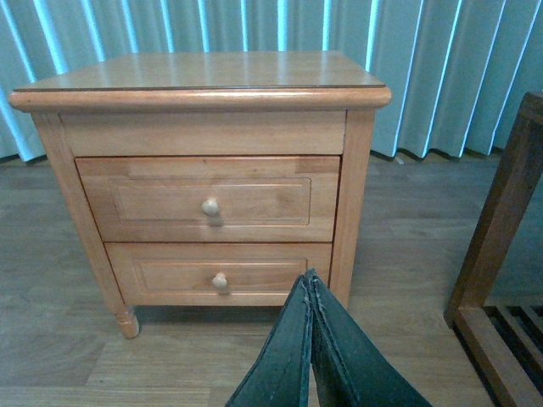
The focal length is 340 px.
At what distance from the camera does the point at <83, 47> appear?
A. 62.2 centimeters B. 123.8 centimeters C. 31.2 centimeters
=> B
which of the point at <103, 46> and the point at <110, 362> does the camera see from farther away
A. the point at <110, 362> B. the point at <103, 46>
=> B
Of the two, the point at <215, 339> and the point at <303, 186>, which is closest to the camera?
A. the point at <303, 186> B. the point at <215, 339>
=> A
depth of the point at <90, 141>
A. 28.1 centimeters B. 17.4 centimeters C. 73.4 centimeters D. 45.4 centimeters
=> D
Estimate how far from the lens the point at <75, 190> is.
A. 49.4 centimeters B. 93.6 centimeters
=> A
